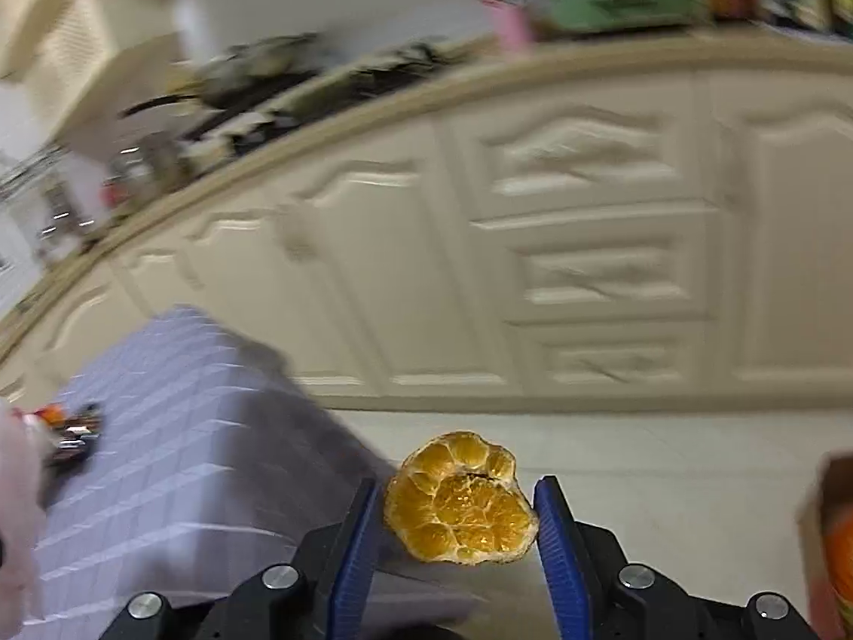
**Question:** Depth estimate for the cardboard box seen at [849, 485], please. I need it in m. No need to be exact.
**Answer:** about 0.61 m

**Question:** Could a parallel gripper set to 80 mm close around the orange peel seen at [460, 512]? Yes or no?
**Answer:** yes

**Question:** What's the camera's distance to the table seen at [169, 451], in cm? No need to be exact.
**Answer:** about 27 cm

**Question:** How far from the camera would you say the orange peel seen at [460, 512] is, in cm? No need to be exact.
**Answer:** about 11 cm

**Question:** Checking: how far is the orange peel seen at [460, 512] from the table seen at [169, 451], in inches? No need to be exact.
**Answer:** about 10 in

